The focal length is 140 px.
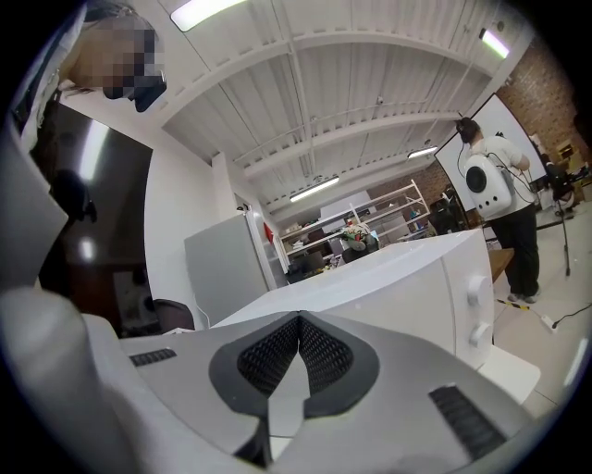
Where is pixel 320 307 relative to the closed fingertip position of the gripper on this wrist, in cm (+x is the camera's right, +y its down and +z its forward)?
(3.3, 2.6, 4.2)

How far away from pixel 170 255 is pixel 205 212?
2.172ft

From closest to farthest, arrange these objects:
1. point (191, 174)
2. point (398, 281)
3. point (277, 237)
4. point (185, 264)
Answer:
point (398, 281) → point (185, 264) → point (191, 174) → point (277, 237)

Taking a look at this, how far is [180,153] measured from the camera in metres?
1.09

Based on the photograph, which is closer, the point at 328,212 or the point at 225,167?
the point at 225,167

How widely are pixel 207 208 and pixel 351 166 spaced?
3.47m

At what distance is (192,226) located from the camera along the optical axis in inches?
41.20

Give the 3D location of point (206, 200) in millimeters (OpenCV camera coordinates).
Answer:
(-1010, -423, 1358)

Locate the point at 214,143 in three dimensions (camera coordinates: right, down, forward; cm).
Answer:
(-113.5, -129.3, 150.5)

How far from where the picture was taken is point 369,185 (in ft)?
12.32

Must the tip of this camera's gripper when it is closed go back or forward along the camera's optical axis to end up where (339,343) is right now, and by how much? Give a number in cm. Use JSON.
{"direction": "back", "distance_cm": 4.0}

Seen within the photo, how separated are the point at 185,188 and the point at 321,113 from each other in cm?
204.1

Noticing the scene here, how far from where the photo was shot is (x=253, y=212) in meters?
0.87

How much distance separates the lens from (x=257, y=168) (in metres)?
2.19

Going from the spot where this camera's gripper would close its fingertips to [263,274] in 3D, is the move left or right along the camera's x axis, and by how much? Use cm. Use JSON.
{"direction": "left", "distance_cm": 19.2}

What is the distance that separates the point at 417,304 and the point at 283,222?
160.33 inches

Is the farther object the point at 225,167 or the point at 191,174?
the point at 225,167

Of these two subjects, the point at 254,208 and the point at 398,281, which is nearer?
the point at 398,281

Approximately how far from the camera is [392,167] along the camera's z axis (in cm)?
357.4

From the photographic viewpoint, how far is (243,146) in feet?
5.83

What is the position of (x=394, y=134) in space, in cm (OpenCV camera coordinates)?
(221.4, -238.7, 238.4)

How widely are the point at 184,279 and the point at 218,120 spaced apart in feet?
5.80

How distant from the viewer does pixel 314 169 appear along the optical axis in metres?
2.68

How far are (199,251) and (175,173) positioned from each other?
86.2cm

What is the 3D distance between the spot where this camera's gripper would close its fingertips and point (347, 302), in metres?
0.07

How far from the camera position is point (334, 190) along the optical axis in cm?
380.6

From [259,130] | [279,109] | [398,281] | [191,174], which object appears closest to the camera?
[398,281]
